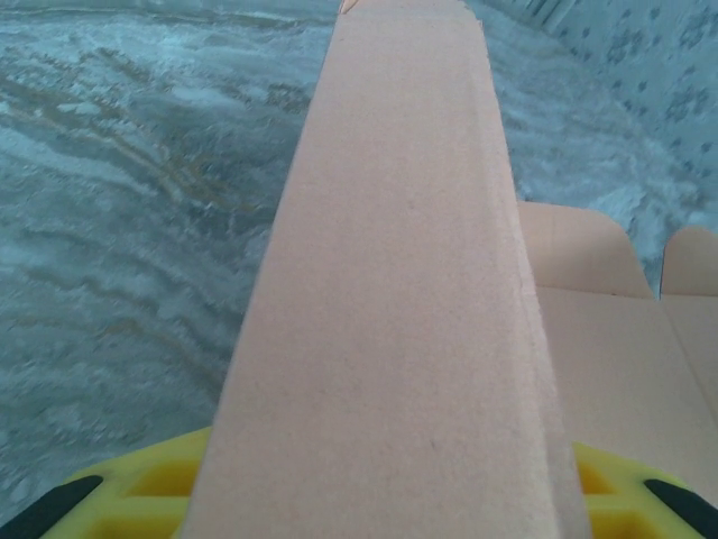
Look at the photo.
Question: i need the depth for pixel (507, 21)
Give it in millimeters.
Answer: 542 mm, roughly.

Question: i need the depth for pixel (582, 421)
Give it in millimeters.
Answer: 153 mm, roughly.

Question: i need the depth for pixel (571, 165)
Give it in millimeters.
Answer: 385 mm, roughly.

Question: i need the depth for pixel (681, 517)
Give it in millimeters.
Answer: 54 mm, roughly.

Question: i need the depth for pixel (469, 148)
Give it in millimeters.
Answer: 77 mm, roughly.

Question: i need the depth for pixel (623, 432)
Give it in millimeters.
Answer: 150 mm, roughly.

